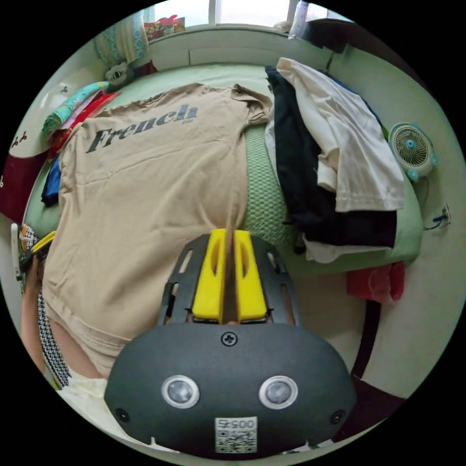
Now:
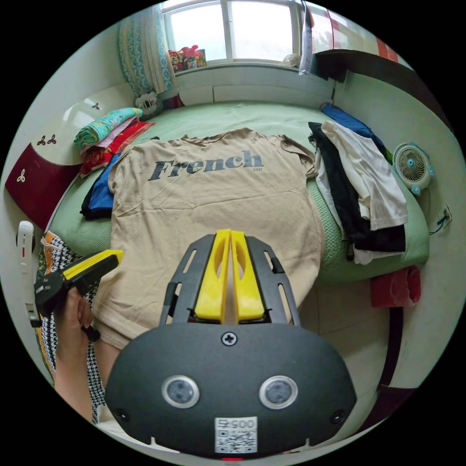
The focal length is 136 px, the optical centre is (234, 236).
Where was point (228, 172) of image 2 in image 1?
[155, 130]
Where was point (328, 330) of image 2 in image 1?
hidden
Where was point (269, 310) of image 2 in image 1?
on the gripper
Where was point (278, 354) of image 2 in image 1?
on the gripper
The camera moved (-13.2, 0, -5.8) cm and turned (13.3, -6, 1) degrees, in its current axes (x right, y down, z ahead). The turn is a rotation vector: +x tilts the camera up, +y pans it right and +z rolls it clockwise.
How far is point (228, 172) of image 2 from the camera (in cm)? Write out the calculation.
Match in image 1: (155, 130)
Lens distortion: too large to triangulate
Depth ≈ 33.8 cm
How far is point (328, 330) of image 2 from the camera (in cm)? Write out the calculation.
Match in image 1: hidden, so can't triangulate
Depth ≈ 49.6 cm
